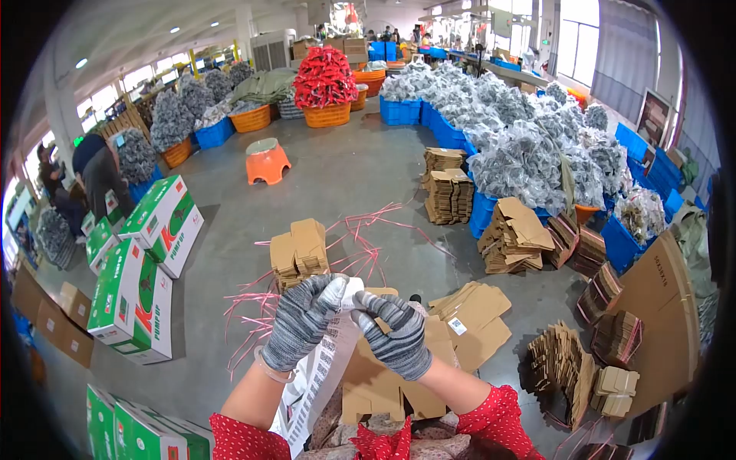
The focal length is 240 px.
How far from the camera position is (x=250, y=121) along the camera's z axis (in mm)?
2254

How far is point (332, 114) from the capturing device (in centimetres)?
223.7

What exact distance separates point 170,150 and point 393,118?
2.476 metres

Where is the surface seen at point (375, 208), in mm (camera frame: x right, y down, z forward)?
(56, -121, 1448)

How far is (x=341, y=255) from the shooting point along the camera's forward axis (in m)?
1.206

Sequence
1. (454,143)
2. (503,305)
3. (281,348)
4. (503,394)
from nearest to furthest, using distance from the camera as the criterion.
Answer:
(281,348), (503,394), (503,305), (454,143)

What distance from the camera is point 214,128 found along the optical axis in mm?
2161

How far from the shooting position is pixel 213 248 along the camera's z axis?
1248mm

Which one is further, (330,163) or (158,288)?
(330,163)

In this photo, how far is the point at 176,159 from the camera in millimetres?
1911

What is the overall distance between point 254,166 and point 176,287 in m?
1.031

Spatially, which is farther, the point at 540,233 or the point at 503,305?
the point at 540,233

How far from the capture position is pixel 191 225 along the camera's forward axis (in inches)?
49.41

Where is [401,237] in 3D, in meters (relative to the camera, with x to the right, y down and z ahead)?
(0.192, 0.050, 1.264)

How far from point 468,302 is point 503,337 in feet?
0.691

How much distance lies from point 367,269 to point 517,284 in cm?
78.7

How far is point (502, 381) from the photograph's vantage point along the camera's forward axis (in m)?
0.696

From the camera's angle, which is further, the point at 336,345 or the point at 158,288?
the point at 158,288

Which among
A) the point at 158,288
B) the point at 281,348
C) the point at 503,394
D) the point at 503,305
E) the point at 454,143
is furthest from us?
the point at 454,143

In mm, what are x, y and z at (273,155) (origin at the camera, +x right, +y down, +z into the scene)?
(-671, -529, 1579)

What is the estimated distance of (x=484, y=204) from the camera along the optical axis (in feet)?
3.624

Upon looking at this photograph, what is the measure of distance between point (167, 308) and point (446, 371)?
1379mm

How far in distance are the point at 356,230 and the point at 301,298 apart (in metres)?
1.056
